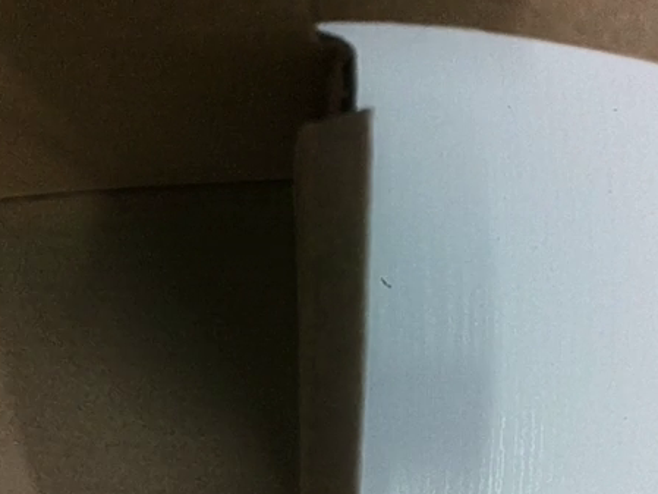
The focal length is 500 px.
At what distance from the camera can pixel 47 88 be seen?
0.09m

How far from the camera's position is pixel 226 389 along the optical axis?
100mm

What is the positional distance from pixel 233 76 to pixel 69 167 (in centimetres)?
3.9

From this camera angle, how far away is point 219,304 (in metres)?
0.10

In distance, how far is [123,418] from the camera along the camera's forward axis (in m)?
0.10

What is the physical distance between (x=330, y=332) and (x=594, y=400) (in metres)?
0.07

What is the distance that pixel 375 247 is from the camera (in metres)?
0.10

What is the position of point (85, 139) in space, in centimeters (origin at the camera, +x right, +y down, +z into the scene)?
(-5.0, -2.3, 9.5)

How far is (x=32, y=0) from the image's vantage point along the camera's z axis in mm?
93

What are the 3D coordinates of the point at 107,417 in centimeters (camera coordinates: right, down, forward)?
(-4.8, 3.6, 9.8)

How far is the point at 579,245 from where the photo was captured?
107 mm

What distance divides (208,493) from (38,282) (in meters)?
0.06

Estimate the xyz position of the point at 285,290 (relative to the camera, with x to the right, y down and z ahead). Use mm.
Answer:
(-9, 9, 101)

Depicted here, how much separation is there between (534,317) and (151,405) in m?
0.09

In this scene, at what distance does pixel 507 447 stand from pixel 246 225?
7.9cm

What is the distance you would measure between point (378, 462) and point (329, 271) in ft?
0.15

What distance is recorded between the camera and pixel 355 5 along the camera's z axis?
0.10m

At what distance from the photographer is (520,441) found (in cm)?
10.8
